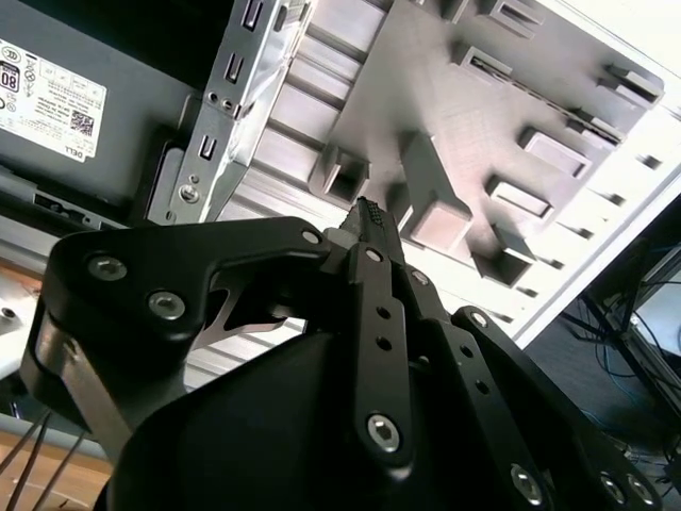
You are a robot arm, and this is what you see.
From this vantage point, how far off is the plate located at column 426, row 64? 32.1 centimeters
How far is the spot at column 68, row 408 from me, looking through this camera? 8.5 centimeters
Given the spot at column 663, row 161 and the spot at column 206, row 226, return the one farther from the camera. the spot at column 663, row 161
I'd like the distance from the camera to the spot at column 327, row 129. 35.6 centimeters
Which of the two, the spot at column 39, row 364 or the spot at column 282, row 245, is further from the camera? the spot at column 282, row 245
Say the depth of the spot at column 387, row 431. 6.6 centimeters
